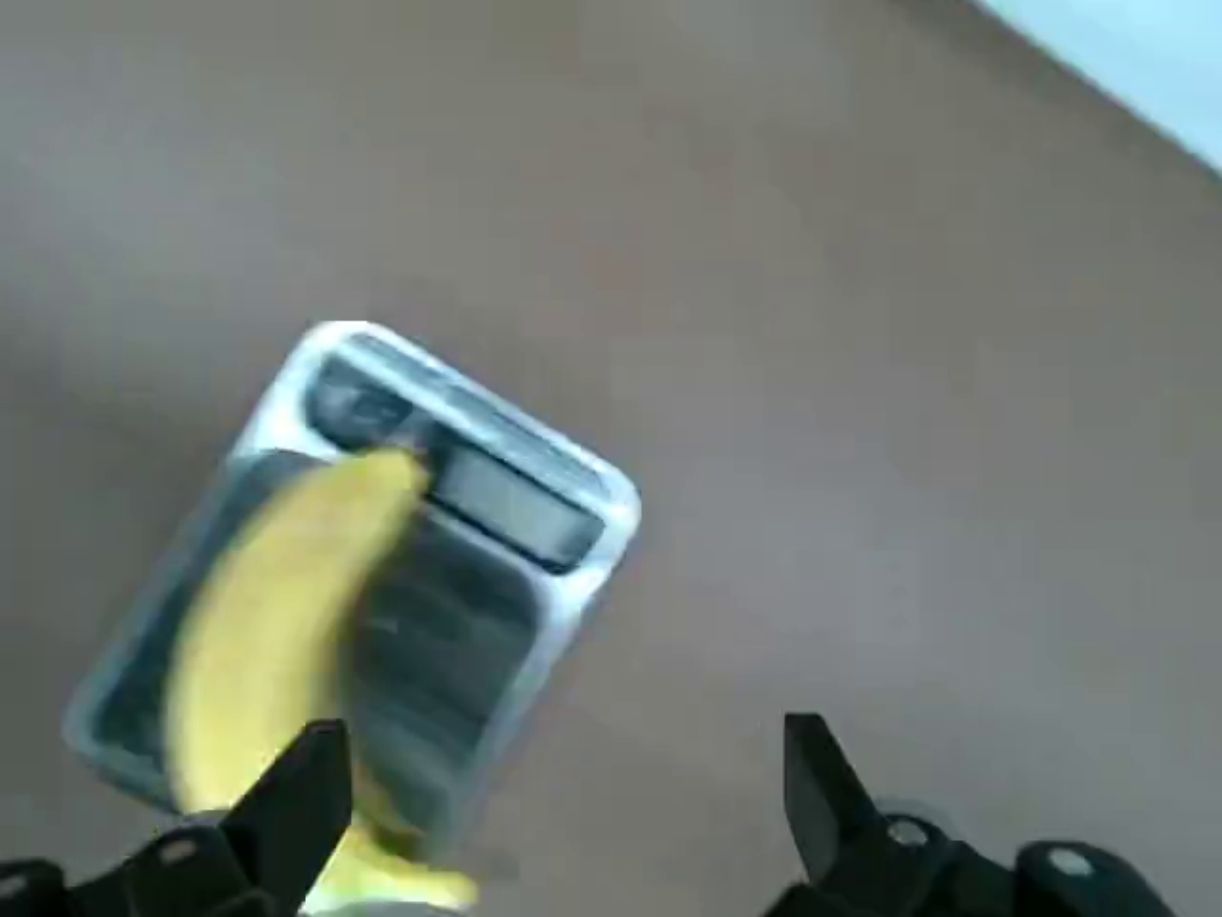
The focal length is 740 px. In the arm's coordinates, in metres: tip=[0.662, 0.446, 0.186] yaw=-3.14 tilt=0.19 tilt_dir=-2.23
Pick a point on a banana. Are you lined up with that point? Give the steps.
Banana: at (268, 631)
Going straight down, the gripper lands at: (552, 607)
Gap right in the picture ≈ -0.101 m
Gap up in the picture ≈ -0.001 m
Picture right, in the arm's axes = (cos(yaw), sin(yaw)) = (cos(-3.14), sin(-3.14)) = (-1.000, -0.002)
Picture up, in the arm's axes = (-sin(yaw), cos(yaw)) = (0.002, -1.000)
Move = gap right × picture right + gap up × picture up = -0.101 × (-1.000, -0.002) + (-0.001) × (0.002, -1.000) = (0.101, 0.001) m
Goal = tip + move = (0.662, 0.446) + (0.101, 0.001) = (0.763, 0.447) m
Length of the move = √(0.101² + 0.001²) = 0.101 m
Lined up (within 0.02 m)? 0.101 ≥ 0.02, so no
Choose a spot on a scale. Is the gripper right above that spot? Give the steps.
Scale: at (382, 572)
Going straight down, the gripper lands at: (552, 607)
Gap right in the picture ≈ -0.067 m
Gap up in the picture ≈ 0.016 m
Picture right, in the arm's axes = (cos(yaw), sin(yaw)) = (cos(-3.14), sin(-3.14)) = (-1.000, -0.002)
Picture up, in the arm's axes = (-sin(yaw), cos(yaw)) = (0.002, -1.000)
Move = gap right × picture right + gap up × picture up = -0.067 × (-1.000, -0.002) + 0.016 × (0.002, -1.000) = (0.067, -0.016) m
Goal = tip + move = (0.662, 0.446) + (0.067, -0.016) = (0.729, 0.430) m
Length of the move = √(0.067² + (-0.016)²) = 0.069 m
Lined up (within 0.02 m)? 0.069 ≥ 0.02, so no
